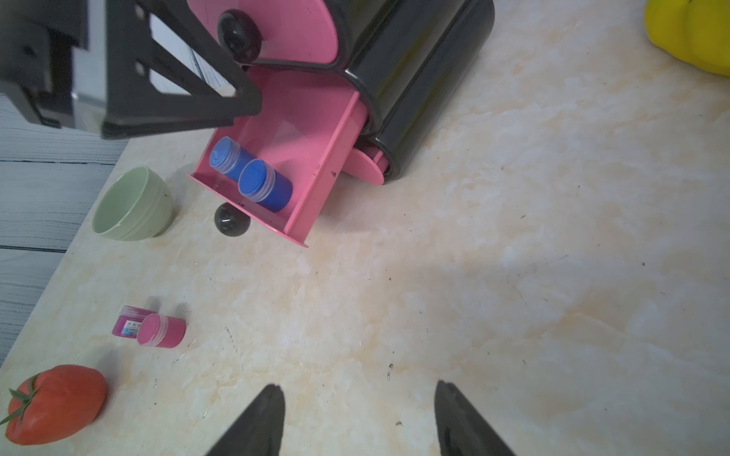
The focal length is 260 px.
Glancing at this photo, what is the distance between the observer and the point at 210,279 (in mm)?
322

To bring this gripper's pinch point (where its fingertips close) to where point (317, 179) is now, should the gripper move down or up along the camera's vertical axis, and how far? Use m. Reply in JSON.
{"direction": "up", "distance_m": 0.092}

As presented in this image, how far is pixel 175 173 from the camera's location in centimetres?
46.8

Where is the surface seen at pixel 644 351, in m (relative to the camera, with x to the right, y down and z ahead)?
(0.171, 0.062, 0.153)

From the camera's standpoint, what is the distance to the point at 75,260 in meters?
0.49

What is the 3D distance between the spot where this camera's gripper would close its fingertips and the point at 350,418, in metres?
0.13

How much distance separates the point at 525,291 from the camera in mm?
188

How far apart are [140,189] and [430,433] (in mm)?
518

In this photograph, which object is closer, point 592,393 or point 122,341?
point 592,393

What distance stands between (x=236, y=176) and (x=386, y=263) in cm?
16.2

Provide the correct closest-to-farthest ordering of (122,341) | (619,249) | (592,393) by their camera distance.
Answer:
(592,393)
(619,249)
(122,341)

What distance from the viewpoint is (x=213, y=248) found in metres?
0.34

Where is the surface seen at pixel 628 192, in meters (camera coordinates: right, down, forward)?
(0.197, -0.033, 0.187)

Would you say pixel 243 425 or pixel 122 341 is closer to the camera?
pixel 243 425

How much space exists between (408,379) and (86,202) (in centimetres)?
80.8

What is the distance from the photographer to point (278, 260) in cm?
29.1

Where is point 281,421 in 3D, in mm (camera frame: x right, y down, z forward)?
(-28, 60, 91)

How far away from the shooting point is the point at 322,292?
0.25 metres

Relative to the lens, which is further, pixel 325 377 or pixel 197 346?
pixel 197 346

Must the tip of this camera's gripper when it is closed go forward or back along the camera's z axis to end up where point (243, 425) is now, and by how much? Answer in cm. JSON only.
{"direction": "back", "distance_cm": 2.4}

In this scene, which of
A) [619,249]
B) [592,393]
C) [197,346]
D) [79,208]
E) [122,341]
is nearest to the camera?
[592,393]

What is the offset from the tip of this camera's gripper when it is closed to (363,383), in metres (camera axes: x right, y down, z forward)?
(0.002, 0.057, 0.111)

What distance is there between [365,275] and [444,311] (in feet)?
0.25

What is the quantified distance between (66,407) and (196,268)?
0.578 feet

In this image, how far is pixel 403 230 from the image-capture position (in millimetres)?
245

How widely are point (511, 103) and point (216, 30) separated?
0.26 m

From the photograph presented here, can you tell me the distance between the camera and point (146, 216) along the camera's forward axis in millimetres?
364
